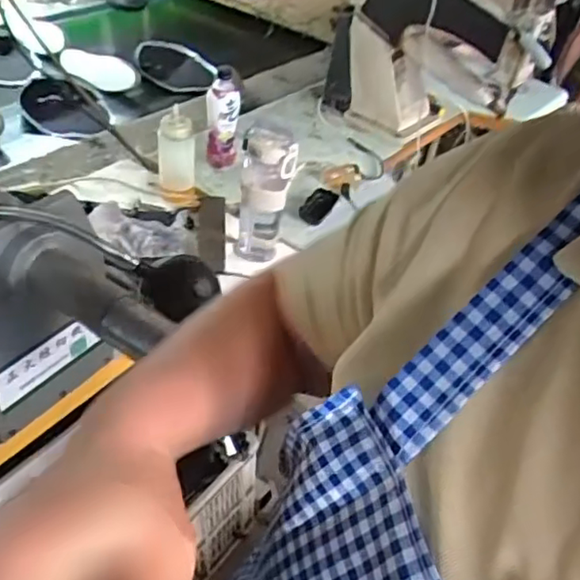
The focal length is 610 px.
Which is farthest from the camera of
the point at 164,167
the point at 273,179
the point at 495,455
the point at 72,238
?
the point at 164,167

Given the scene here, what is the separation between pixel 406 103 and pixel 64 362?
1.088 metres

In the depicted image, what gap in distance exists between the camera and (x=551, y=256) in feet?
0.746

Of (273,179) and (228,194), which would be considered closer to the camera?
(273,179)

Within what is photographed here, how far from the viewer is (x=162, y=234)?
3.723 ft

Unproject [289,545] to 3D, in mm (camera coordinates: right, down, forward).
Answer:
(0, 115, 275)

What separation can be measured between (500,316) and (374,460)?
0.076 meters

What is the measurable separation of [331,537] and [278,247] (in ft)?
3.091

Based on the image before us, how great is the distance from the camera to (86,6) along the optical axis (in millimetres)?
2459

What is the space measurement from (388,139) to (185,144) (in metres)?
0.602

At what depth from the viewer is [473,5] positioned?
132.7 cm

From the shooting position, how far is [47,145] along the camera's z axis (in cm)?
165.5

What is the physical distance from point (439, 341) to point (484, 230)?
0.051 metres

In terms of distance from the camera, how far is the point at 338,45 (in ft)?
5.453

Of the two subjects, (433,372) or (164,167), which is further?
(164,167)

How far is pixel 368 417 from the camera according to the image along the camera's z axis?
0.253m

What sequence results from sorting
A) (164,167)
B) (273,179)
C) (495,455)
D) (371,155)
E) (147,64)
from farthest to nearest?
(147,64) > (371,155) > (164,167) > (273,179) > (495,455)

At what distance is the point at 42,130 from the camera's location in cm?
166.8

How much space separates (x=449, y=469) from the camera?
0.747 feet

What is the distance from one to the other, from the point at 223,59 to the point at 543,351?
2.220 meters

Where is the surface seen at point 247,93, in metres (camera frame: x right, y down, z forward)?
(-0.131, -0.610, 1.895)

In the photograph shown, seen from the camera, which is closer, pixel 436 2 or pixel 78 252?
pixel 78 252

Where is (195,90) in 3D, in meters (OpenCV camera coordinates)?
(-0.310, -0.653, 2.000)
